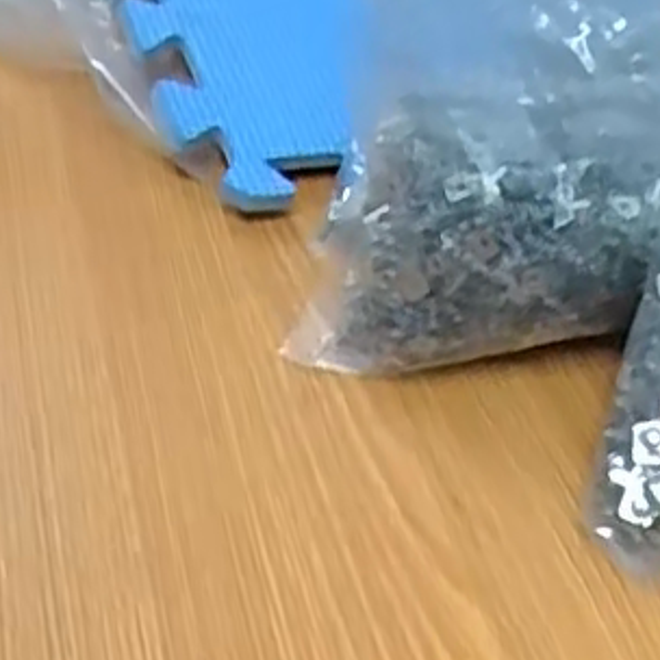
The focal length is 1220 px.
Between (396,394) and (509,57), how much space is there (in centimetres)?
11.3

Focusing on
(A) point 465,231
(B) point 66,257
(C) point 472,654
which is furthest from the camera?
(B) point 66,257

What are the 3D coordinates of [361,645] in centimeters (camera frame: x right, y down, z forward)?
(0.8, 8.3, 32.8)

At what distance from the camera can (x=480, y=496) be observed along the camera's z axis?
1.234 ft

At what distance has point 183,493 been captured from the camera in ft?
1.174

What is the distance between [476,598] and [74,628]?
0.110m

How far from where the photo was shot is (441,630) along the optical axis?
0.336m

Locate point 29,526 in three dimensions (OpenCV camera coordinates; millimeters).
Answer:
(-84, 55, 346)

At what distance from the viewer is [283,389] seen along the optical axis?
39.4 centimetres

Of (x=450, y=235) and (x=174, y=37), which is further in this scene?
(x=174, y=37)

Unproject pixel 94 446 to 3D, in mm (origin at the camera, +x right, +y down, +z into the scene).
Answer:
(-70, 34, 366)

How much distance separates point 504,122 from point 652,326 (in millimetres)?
75

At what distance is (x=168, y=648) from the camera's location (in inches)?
12.67

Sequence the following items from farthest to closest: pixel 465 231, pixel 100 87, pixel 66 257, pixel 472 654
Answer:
pixel 100 87, pixel 66 257, pixel 465 231, pixel 472 654

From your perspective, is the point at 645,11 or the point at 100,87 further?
the point at 100,87

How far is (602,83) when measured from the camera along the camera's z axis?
352mm

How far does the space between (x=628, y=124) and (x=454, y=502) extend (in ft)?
0.413

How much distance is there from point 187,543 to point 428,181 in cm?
12.9

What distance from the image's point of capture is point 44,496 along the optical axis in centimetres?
35.4

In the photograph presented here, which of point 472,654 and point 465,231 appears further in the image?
point 465,231

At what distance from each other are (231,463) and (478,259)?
9.8 cm

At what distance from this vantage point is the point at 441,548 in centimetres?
35.5

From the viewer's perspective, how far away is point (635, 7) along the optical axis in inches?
14.06
